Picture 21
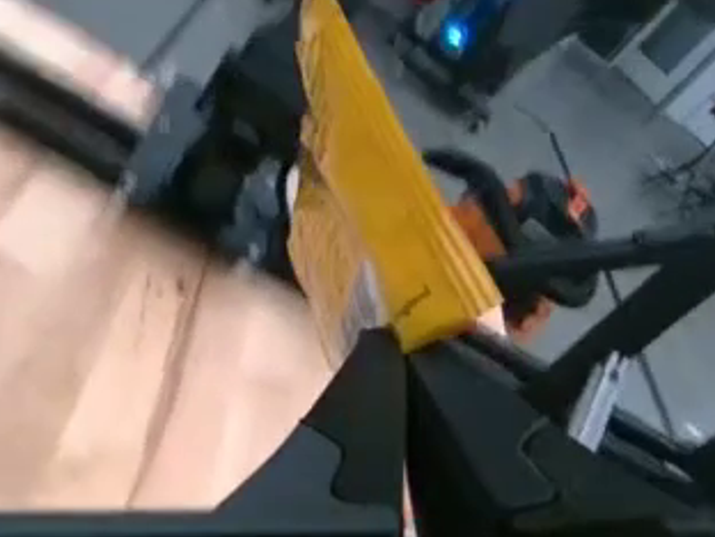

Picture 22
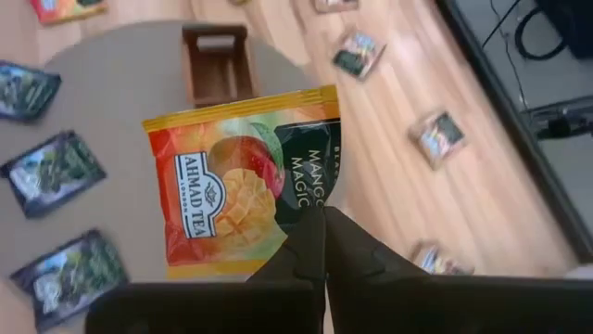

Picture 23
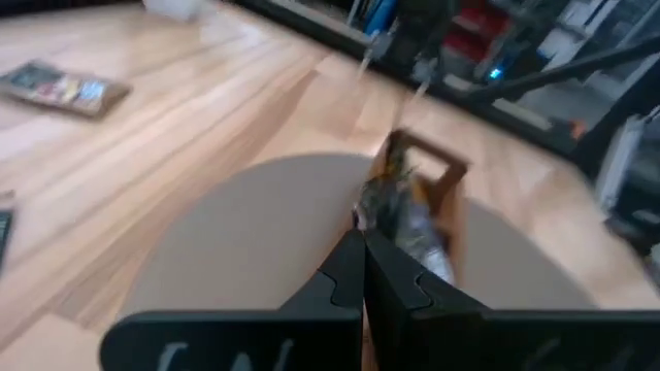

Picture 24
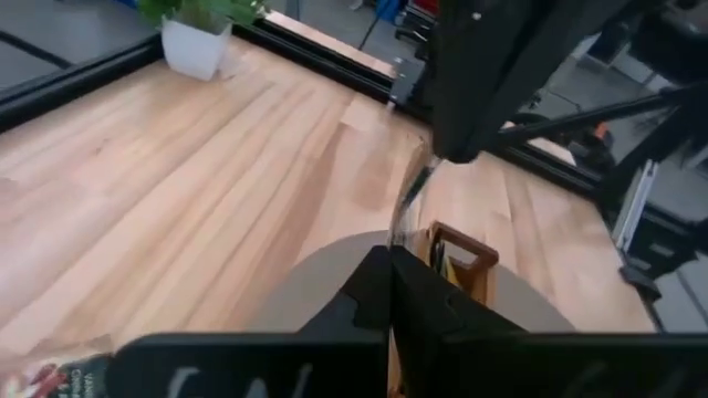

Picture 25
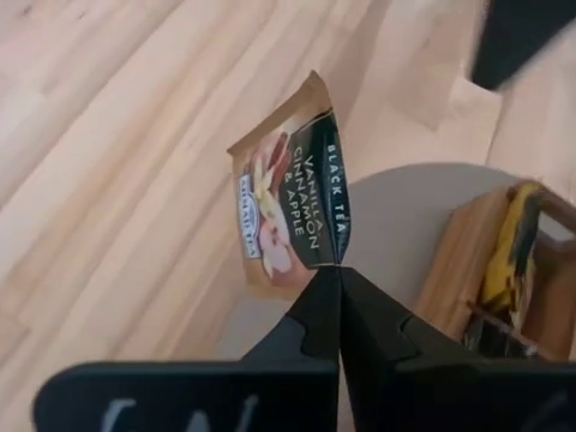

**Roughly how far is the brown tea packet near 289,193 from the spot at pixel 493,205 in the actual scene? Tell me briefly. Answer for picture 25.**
approx 15.7 cm

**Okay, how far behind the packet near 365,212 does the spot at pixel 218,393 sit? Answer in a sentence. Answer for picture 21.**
The spot at pixel 218,393 sits 37.8 cm further back.

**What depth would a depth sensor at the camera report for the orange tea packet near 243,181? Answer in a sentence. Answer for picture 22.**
I'd estimate 11.1 cm.

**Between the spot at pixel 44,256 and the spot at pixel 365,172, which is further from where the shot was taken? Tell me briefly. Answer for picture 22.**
Looks like the spot at pixel 365,172.

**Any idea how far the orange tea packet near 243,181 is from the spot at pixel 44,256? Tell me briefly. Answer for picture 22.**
Roughly 27.2 cm.

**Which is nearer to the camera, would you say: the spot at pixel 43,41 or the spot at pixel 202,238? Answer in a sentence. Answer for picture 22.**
The spot at pixel 202,238 is the nearer one.

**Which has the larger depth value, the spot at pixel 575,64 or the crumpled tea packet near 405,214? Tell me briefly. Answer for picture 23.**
The spot at pixel 575,64.

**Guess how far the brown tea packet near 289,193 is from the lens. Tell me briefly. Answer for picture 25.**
Close to 11.8 cm.

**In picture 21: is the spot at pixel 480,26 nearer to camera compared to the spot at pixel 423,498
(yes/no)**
No.

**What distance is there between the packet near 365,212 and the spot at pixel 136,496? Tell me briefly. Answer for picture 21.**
Approximately 34.0 cm.

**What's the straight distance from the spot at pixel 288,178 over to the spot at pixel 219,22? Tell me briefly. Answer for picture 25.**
Just about 20.7 cm.

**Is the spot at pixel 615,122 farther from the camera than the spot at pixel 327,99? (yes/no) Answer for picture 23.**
Yes.

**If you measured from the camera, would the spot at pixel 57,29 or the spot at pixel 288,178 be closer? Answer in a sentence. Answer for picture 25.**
It looks like the spot at pixel 288,178 is nearer.

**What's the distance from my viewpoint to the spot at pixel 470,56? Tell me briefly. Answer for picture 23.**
377.4 cm, roughly.

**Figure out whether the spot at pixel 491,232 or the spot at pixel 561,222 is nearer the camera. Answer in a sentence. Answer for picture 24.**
The nearer one is the spot at pixel 491,232.

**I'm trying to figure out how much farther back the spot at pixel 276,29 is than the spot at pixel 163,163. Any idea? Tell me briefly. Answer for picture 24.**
27.9 cm behind.

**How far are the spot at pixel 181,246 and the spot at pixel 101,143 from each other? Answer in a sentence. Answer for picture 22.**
They're about 27.2 cm apart.

